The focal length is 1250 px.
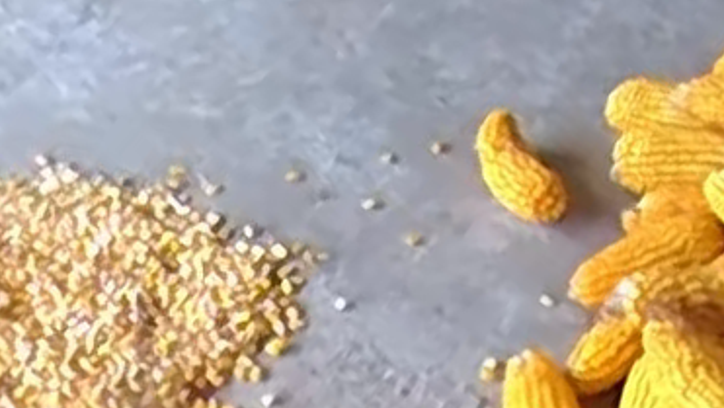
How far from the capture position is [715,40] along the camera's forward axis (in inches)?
49.37

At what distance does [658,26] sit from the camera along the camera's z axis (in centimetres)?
123.8

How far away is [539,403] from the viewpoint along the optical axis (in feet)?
2.80

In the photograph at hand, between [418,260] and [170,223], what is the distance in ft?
0.69

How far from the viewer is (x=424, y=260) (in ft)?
3.32

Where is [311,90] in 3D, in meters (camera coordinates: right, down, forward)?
(-0.048, -0.107, 1.178)

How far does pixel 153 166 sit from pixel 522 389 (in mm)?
410

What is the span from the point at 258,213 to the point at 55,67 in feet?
0.98

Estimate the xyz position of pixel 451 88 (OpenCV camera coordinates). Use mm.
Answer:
(84, -108, 1173)

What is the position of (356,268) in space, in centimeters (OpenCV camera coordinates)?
(-0.5, 5.2, 100.5)

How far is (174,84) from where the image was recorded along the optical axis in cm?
118.0

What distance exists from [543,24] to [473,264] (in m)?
0.34

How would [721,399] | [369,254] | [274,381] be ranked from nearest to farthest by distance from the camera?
[721,399] < [274,381] < [369,254]

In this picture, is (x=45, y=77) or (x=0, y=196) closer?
(x=0, y=196)

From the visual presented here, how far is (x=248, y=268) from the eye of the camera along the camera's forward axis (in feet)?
3.27

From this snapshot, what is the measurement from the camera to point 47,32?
4.115 ft

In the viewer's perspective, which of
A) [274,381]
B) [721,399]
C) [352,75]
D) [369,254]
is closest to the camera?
[721,399]

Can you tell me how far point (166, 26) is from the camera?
1248 millimetres

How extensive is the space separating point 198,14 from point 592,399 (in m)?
0.59

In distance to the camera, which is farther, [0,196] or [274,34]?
[274,34]

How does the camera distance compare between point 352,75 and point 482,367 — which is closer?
point 482,367

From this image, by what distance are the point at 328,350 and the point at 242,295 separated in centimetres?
8.4

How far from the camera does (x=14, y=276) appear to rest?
99.3 centimetres
